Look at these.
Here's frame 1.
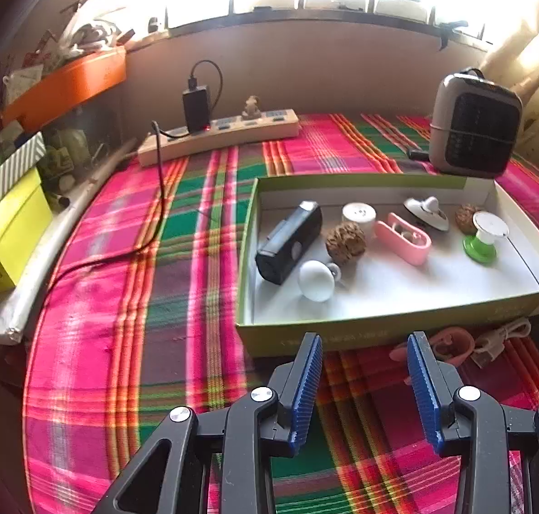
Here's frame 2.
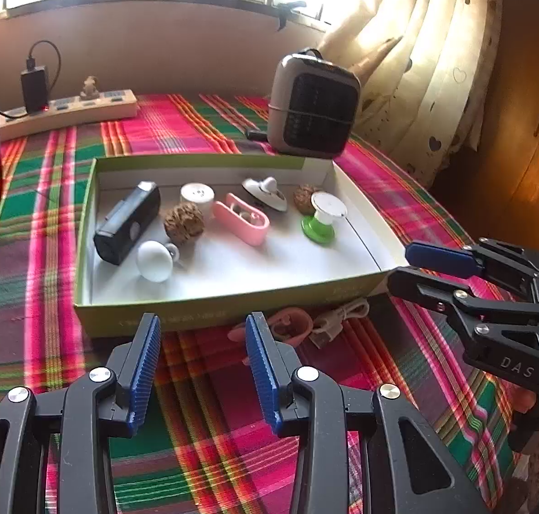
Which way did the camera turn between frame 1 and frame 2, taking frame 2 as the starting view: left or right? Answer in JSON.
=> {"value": "left"}
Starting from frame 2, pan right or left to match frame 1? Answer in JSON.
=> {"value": "left"}
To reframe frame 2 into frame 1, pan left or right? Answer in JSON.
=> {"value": "left"}
